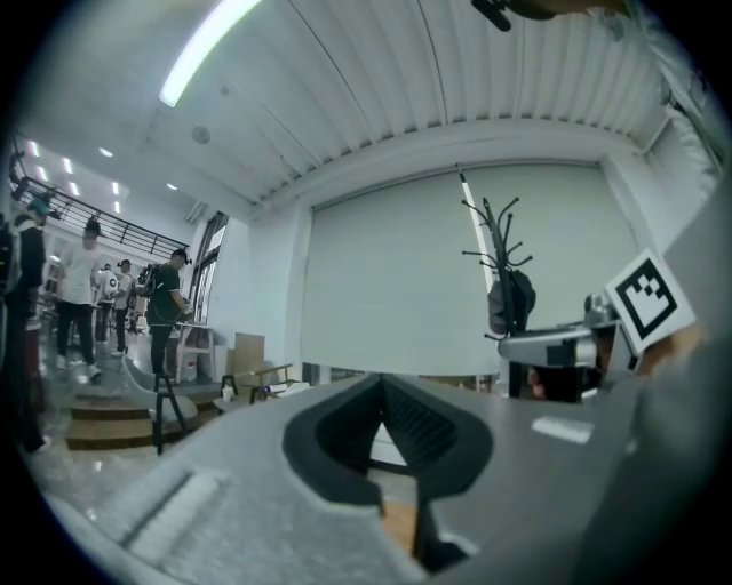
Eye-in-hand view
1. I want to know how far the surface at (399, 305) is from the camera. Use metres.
It's about 1.311 m away.
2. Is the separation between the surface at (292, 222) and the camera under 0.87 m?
No.
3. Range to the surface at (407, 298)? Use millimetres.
Roughly 1298 mm from the viewpoint.
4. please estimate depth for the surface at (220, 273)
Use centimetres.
It's about 242.2 cm away.
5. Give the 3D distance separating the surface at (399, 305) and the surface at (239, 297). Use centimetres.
roughly 204.4 cm
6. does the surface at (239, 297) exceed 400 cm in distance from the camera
No.
